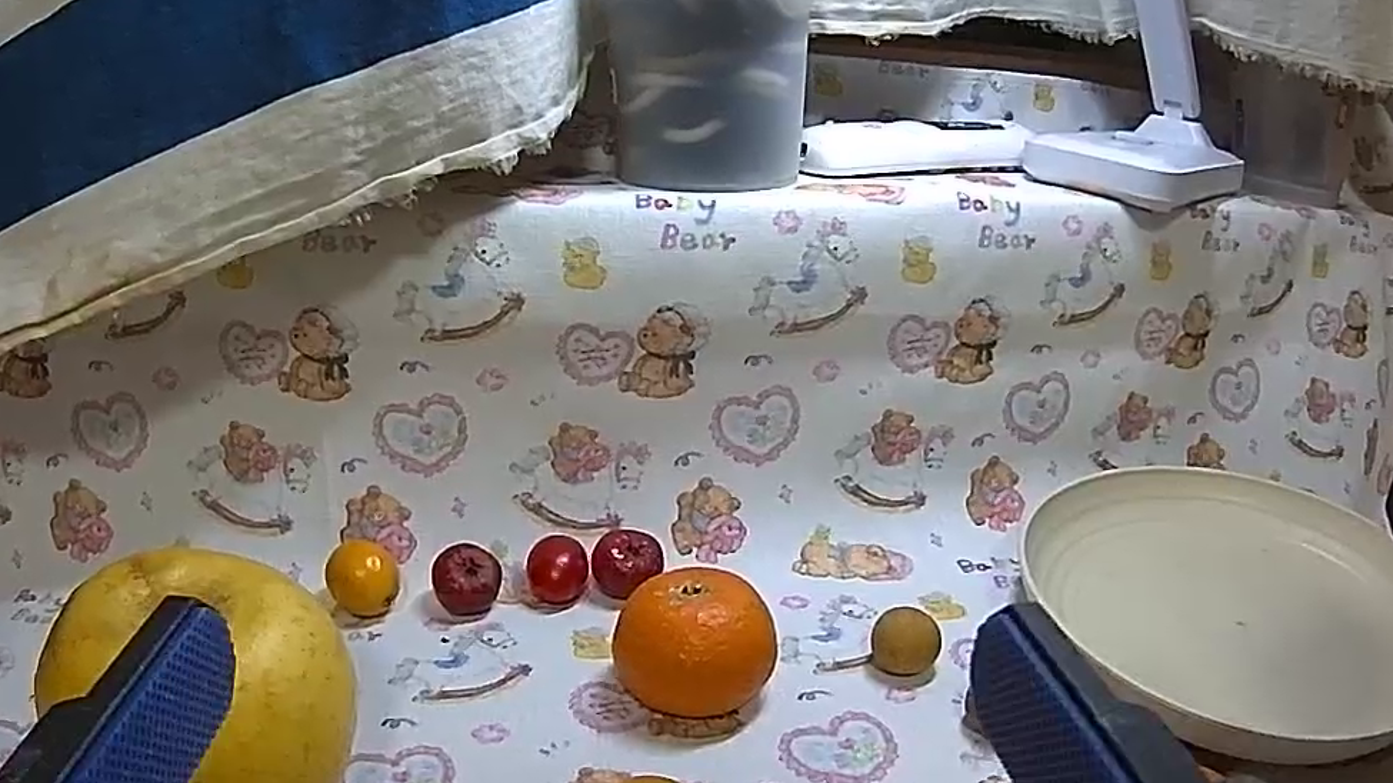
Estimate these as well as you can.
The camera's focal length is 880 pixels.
A horizontal scan of the image sees the apple seen at (469, 573) before the tiny orange fruit seen at (690, 632). At which edge, right or left, does the scan finish? right
If the apple seen at (469, 573) is dragged toward the tiny orange fruit seen at (690, 632), which side of the apple seen at (469, 573) leads, left or right? right
